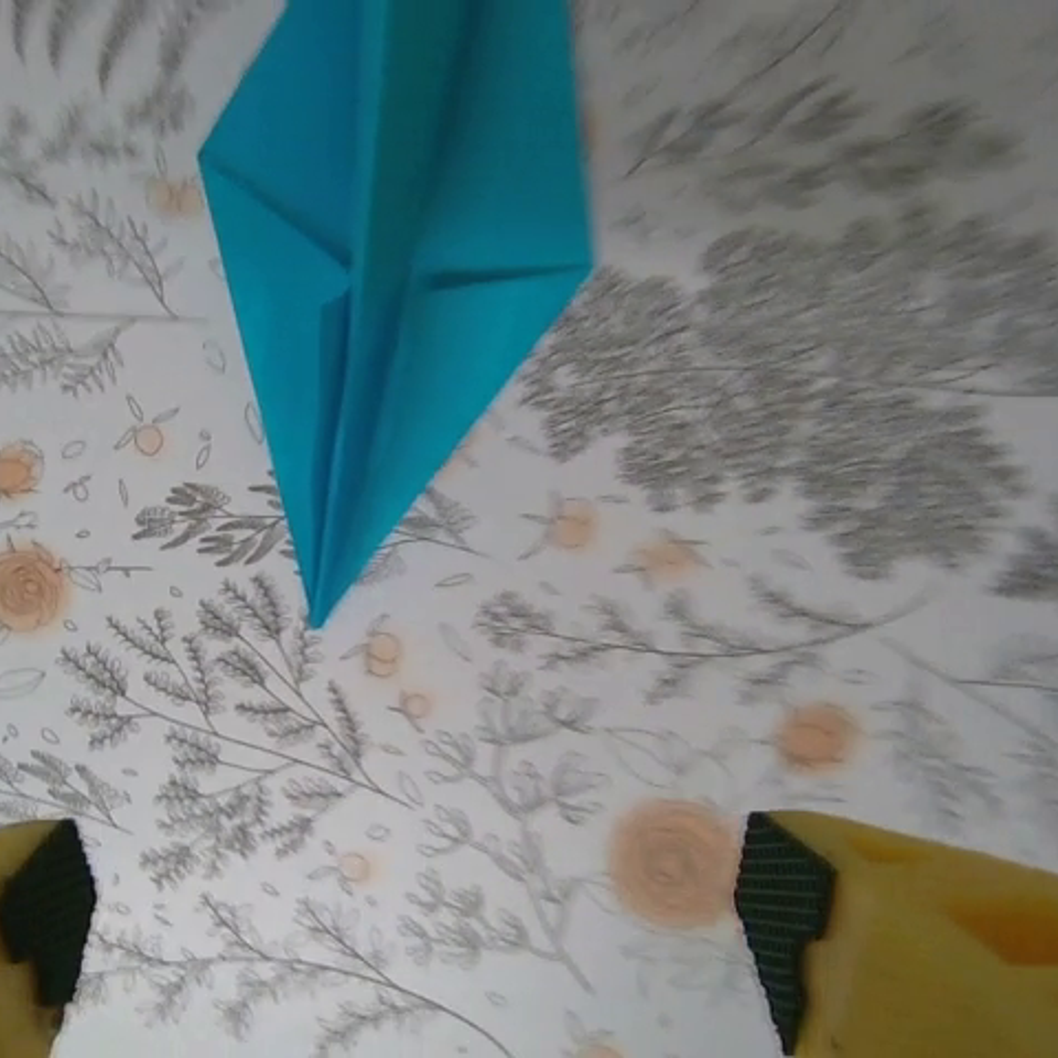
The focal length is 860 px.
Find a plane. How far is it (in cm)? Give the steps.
Pixel: (400, 243)
Opposite edges: (236, 321), (580, 283)
Size in the image = sqrt((580 - 236)^2 + (321 - 283)^2) = 346 px
Actual size: about 10.3 cm
Distance = focal length * actual size / size in the image = 860 * 10.3 / 346 = 25.6 cm
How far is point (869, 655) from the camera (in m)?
0.247
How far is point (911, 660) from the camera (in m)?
0.246
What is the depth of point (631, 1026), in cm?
25.7
